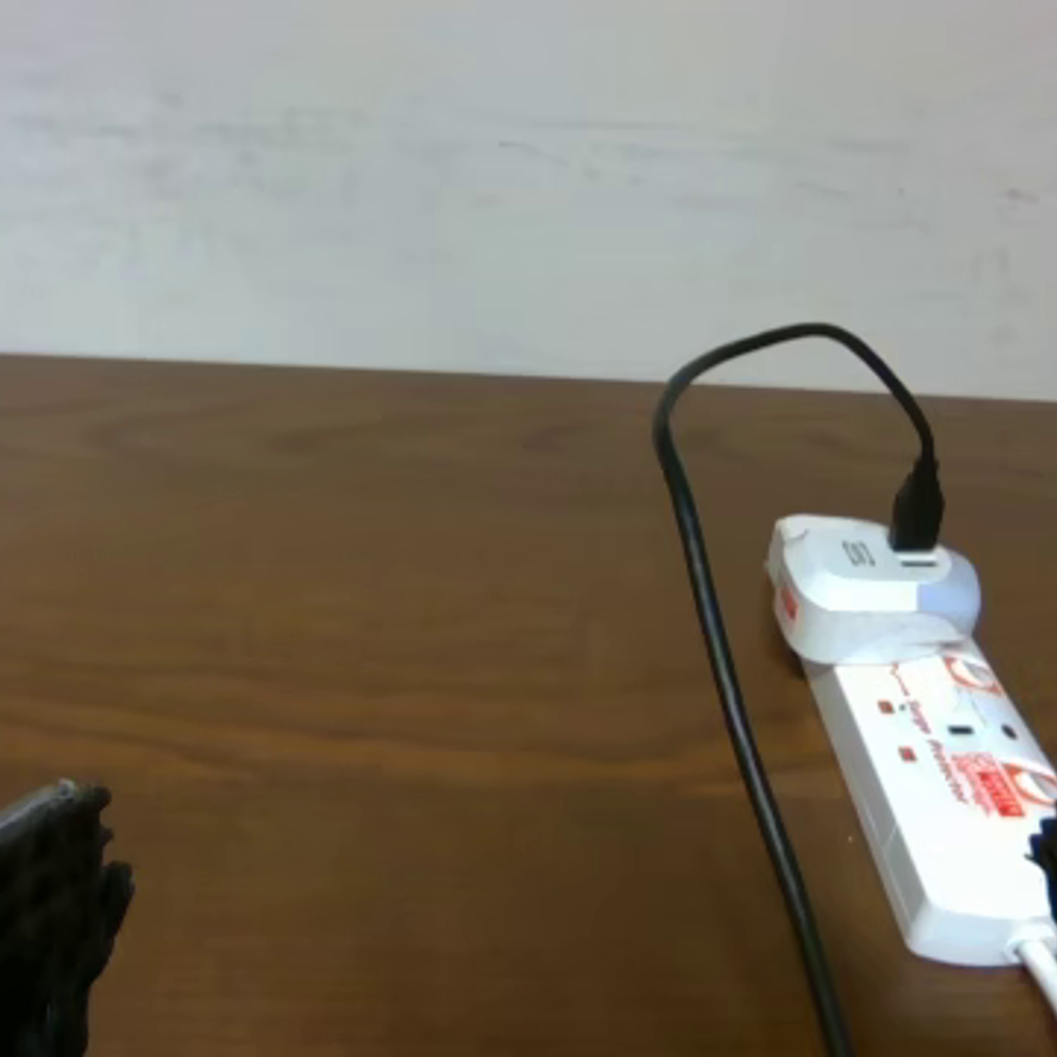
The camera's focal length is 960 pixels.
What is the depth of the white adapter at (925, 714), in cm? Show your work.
Real span ≈ 15.4 cm
Opposite edges: (849, 522), (1021, 956)
Span in pixels = √((1021 − 849)² + (956 − 522)²) = 467 px
Depth = focal length × real span ÷ span in pixels = 960 × 15.4 ÷ 467 = 31.7 cm
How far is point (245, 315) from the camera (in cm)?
59.8
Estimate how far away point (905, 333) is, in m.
0.617
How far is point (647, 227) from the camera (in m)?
0.577
